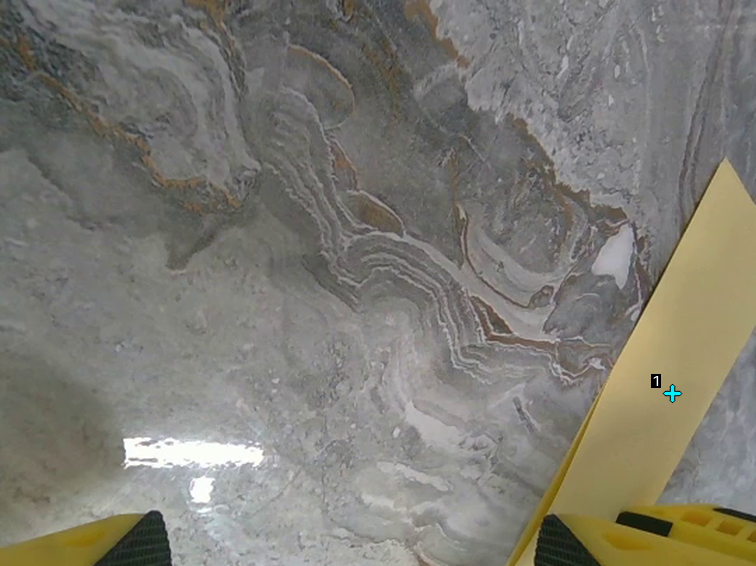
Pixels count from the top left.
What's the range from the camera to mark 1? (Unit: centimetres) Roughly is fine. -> Its depth is about 23 cm.
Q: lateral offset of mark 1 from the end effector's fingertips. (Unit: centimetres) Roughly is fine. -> From here, 13 cm to the right.
